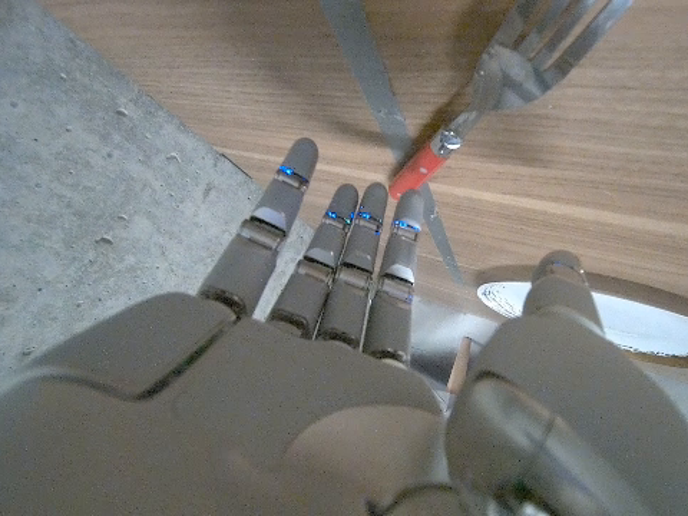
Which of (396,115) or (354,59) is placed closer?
(354,59)

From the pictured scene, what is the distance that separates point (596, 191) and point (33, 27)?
35.6 centimetres

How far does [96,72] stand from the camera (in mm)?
269

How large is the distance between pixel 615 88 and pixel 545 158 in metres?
0.05

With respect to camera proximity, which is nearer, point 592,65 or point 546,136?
point 592,65

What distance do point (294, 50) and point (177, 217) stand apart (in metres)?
0.23

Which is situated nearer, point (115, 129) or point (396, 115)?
point (396, 115)

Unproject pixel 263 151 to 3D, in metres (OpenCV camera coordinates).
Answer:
(-0.071, -0.089, 0.308)

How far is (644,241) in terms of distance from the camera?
0.575 ft

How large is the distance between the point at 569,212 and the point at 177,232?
34.7cm

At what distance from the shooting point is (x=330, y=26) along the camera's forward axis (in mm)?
142

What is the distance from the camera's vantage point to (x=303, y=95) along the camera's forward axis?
0.20 m

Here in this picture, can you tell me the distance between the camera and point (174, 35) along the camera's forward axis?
20.0cm

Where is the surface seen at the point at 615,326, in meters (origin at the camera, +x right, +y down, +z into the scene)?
(0.327, 0.076, 0.337)

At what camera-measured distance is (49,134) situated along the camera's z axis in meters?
0.26

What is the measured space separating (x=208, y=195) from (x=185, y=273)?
0.08 meters

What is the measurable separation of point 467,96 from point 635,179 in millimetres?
91

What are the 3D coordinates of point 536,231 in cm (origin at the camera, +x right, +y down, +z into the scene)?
(14.6, -1.9, 22.2)

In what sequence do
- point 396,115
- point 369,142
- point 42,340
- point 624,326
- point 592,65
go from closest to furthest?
point 592,65, point 396,115, point 369,142, point 42,340, point 624,326

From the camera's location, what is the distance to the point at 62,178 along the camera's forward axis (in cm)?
26.8

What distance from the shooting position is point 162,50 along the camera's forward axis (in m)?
0.22

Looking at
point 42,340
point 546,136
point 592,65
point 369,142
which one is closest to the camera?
point 592,65

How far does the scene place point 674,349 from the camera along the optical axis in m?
0.30
